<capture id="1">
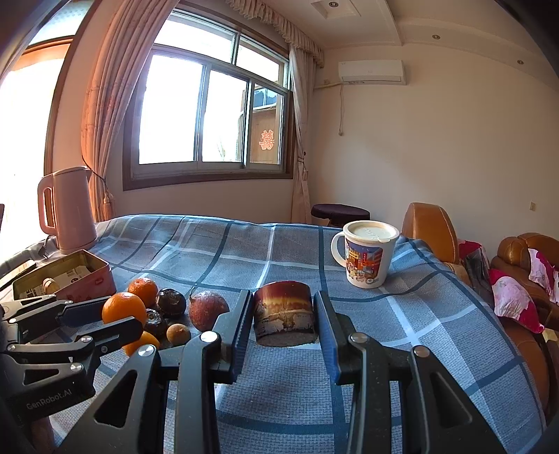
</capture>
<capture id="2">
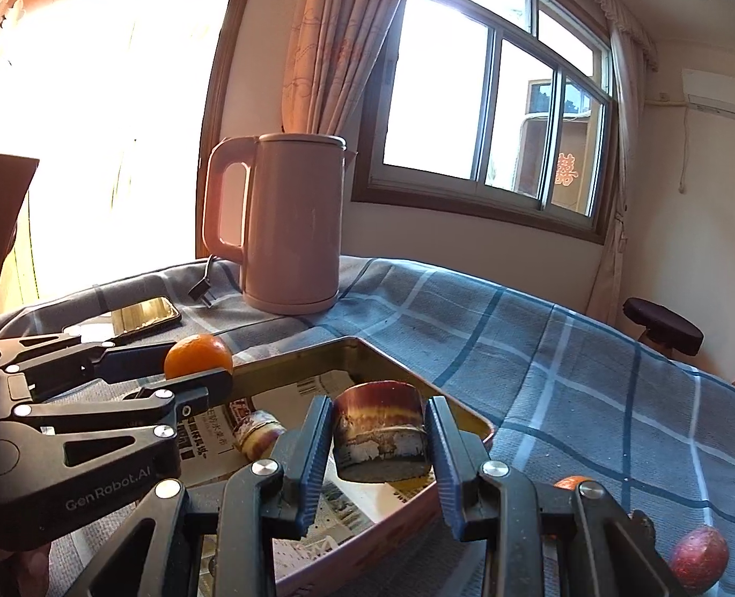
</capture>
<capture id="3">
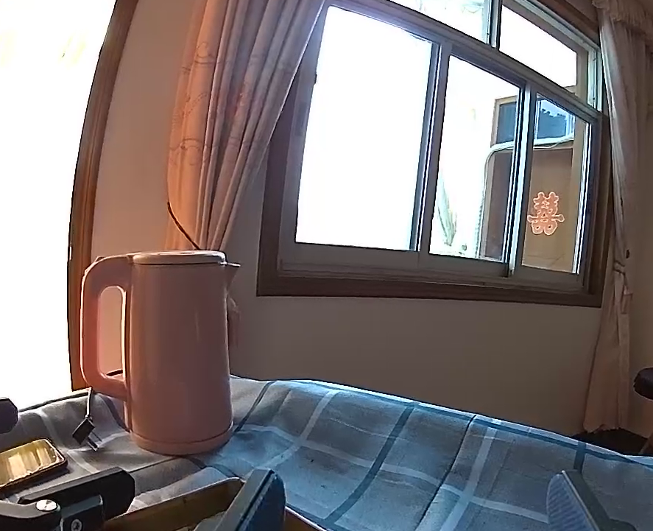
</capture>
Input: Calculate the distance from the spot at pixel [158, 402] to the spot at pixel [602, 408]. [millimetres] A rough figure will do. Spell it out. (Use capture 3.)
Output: Two thousand three hundred nineteen millimetres
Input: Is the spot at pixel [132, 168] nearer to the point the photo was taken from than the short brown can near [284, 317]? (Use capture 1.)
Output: No
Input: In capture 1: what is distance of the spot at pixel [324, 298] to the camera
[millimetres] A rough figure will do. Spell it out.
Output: One hundred eight millimetres
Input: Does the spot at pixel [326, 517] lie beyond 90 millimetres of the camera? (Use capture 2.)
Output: Yes
